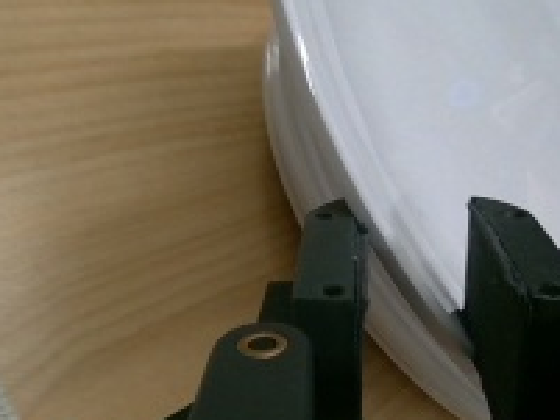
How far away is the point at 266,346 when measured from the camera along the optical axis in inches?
2.90

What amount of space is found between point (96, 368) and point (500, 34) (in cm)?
15.4

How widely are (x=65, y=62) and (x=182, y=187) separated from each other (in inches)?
1.74

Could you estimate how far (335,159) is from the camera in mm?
95

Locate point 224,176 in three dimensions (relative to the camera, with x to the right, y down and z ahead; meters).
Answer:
(-0.015, -0.010, 0.178)

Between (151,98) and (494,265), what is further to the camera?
(151,98)

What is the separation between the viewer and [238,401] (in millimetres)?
63

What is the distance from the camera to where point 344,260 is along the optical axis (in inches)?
3.28

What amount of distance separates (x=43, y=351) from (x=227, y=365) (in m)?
0.074

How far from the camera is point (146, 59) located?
0.183 m

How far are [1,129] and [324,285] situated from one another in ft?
0.336

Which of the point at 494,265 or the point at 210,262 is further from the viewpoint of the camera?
the point at 210,262

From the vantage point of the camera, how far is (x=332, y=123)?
0.095m

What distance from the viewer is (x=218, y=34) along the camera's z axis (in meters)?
0.206

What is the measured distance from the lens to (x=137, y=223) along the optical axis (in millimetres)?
155

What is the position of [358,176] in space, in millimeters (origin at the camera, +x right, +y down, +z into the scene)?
(13, -5, 95)

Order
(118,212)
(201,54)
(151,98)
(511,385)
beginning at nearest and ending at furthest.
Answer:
(511,385) → (118,212) → (151,98) → (201,54)

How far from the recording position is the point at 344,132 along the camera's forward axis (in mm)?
96

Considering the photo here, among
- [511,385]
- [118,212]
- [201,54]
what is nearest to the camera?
[511,385]

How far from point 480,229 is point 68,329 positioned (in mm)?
90

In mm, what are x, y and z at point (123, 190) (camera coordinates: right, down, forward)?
(-38, -5, 158)

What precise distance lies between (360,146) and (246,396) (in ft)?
0.156
